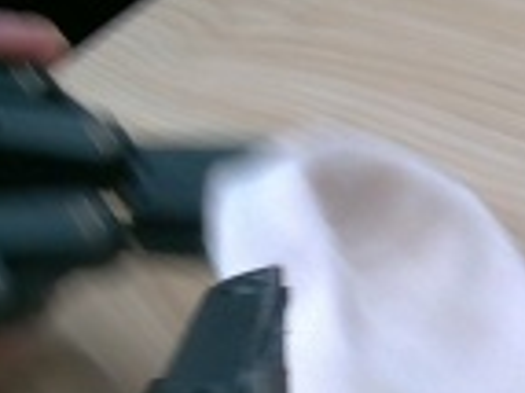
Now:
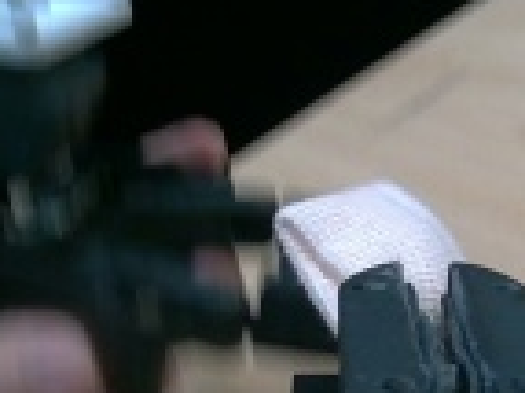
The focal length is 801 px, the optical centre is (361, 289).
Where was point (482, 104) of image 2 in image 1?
out of view
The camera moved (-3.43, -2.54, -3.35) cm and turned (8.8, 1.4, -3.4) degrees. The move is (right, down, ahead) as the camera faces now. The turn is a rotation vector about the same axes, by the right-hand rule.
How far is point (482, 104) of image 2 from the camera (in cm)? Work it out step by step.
Match in image 1: out of view, so can't triangulate
Depth by eye ≈ 45.2 cm
